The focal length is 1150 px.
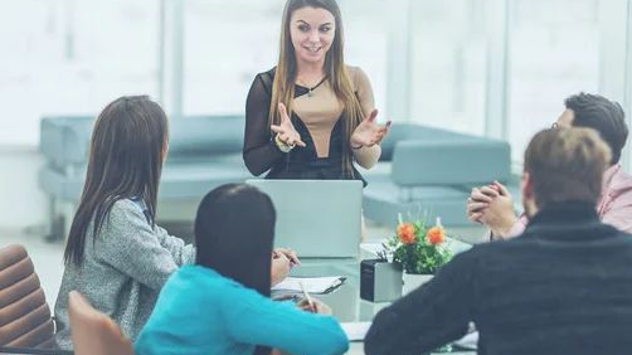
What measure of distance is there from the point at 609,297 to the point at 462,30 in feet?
22.6

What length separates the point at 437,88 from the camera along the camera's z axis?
30.6 feet

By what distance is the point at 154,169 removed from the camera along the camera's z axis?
311 cm

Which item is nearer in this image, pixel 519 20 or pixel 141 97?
pixel 141 97

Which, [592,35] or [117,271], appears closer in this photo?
[117,271]

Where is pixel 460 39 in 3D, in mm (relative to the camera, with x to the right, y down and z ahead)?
(1125, -1076, 8932)

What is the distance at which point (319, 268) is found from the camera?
132 inches

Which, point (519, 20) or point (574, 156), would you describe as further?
point (519, 20)

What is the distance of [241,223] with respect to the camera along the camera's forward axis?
2.48 meters

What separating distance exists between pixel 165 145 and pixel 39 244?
5.06 meters

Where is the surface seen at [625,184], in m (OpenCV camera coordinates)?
(0.91, 0.02, 3.36)

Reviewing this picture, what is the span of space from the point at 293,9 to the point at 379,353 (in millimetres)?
1849

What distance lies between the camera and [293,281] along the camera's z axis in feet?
10.4

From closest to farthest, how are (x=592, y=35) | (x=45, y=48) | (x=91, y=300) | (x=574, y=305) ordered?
(x=574, y=305) < (x=91, y=300) < (x=592, y=35) < (x=45, y=48)

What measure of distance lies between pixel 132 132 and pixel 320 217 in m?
0.64

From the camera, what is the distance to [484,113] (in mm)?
8568

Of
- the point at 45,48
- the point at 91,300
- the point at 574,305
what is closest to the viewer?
the point at 574,305

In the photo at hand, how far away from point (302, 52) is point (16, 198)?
519 cm

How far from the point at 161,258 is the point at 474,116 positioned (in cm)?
599

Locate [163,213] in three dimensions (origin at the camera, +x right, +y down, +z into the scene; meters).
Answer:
(-1.17, 0.28, 8.81)

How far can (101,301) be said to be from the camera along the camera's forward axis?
3.08m

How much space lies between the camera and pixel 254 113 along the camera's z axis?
3898 mm

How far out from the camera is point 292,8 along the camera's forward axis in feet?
12.9
